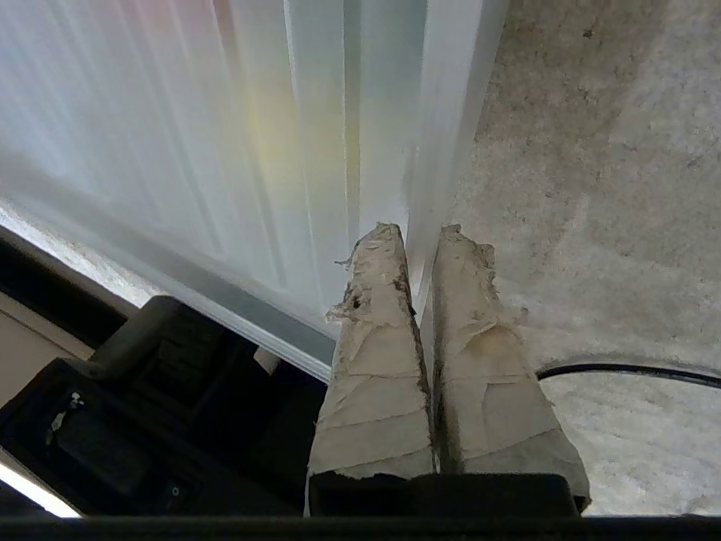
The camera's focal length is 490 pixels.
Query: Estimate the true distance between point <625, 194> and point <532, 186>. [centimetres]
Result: Approx. 3.7 centimetres
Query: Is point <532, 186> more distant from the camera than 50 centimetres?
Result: No
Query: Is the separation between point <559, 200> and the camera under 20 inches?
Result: Yes
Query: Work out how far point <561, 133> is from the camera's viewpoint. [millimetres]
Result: Approx. 183 millimetres
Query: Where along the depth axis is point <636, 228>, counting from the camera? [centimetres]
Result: Approx. 19.9 centimetres
